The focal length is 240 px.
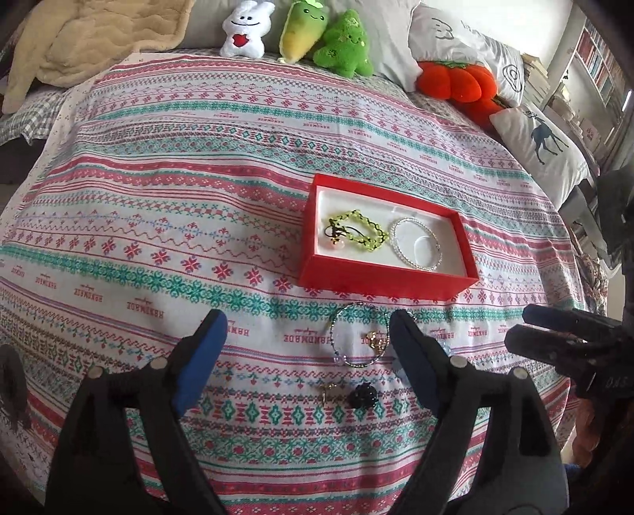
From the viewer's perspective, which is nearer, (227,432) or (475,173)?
(227,432)

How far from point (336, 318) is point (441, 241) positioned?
144 millimetres

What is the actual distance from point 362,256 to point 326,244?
1.35 inches

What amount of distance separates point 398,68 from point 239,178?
2.250 ft

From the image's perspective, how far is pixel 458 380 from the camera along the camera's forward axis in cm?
6.0

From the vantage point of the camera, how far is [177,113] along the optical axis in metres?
0.303

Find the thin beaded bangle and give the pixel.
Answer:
[359, 335]

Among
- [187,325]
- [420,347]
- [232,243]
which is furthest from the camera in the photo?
[232,243]

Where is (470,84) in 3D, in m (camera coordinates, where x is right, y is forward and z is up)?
(0.528, 0.517, 0.532)

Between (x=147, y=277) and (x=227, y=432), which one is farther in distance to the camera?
(x=147, y=277)

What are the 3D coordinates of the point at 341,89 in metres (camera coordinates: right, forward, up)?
(0.065, 0.377, 0.294)

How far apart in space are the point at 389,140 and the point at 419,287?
0.271m

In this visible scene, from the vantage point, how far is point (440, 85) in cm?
57.4

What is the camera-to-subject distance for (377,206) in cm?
23.8

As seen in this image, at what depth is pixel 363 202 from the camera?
0.776 ft

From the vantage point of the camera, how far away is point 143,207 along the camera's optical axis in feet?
0.655

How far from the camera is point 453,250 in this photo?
0.234 metres

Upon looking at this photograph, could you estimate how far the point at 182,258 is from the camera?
0.190 metres
